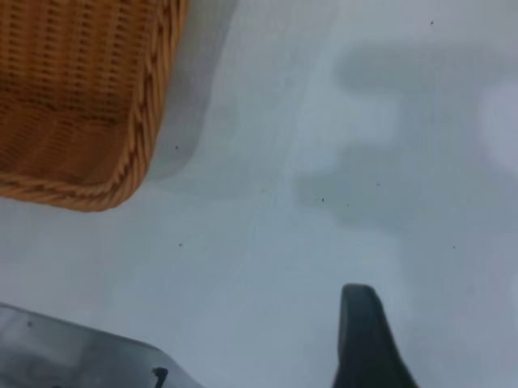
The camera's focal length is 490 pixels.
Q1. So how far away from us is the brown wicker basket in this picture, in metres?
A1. 0.333

